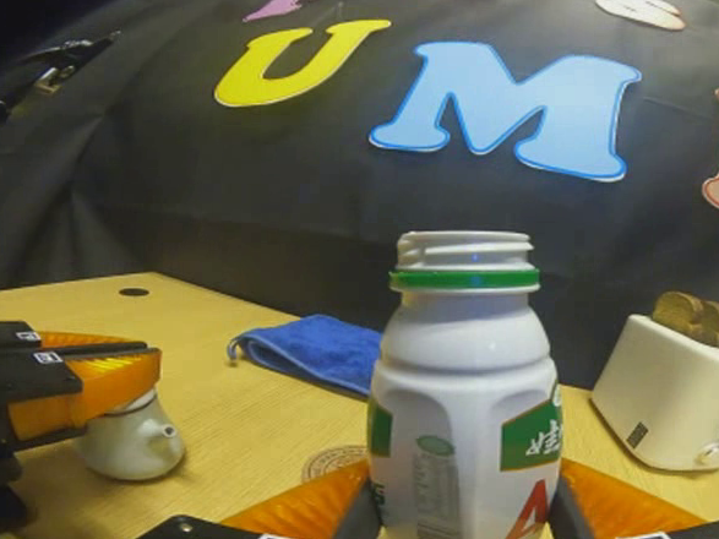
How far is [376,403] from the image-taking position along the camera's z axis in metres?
0.10

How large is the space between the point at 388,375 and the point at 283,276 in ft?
1.78

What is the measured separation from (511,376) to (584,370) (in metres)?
0.46

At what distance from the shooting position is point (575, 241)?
16.86 inches

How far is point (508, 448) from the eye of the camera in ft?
0.26

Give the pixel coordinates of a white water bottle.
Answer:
[462,385]

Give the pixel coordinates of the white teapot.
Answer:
(131, 442)

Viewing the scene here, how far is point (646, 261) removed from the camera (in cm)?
38.4

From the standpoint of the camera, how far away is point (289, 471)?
21.1 centimetres

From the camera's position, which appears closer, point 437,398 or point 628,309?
point 437,398

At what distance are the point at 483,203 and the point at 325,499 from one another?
1.485 ft

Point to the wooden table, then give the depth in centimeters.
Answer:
(229, 428), 25.3 centimeters

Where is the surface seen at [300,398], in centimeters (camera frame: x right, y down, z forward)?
(-5.8, 13.0, 32.0)

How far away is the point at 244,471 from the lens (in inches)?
7.97

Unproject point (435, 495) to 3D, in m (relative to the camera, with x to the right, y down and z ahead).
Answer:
(0.019, 0.071, 0.084)

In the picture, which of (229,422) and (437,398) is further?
(229,422)

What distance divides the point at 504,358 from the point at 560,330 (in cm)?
43.4

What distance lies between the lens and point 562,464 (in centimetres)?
10.6

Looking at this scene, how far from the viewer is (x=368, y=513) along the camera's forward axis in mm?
98

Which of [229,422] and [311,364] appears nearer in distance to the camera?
[229,422]
